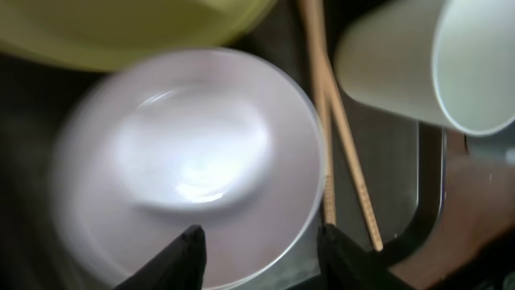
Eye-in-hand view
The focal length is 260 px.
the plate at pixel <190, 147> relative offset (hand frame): Left 4.0 cm, then up 0.2 cm, then forward 6.9 cm.
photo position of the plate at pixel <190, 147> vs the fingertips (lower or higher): Higher.
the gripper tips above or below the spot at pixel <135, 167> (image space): Below.
